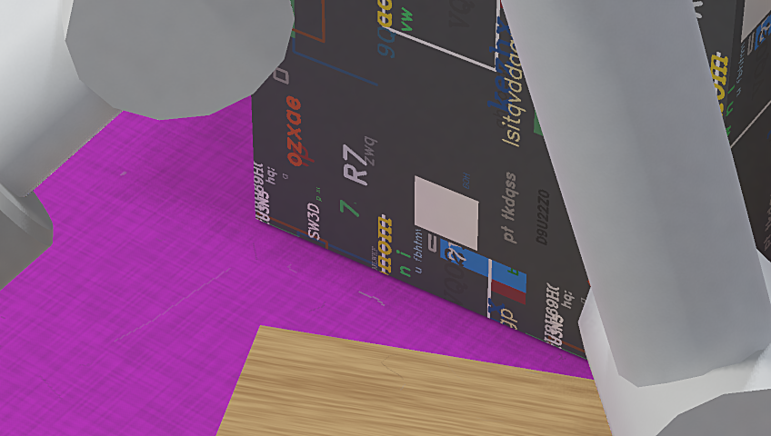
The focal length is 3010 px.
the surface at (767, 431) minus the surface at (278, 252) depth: -325 mm
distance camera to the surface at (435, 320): 1091 mm
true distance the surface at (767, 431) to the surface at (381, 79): 294 mm
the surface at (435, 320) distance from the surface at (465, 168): 68 mm
